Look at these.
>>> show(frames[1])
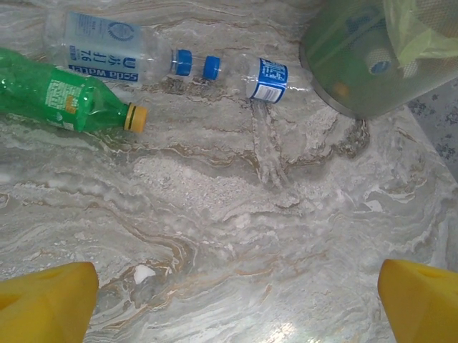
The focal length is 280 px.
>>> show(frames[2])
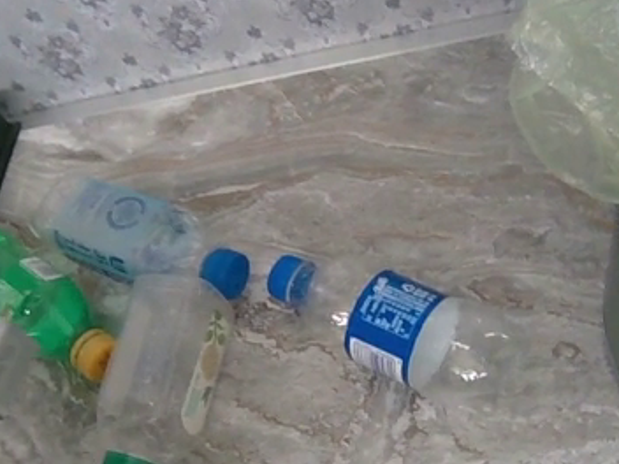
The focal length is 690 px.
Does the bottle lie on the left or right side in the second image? right
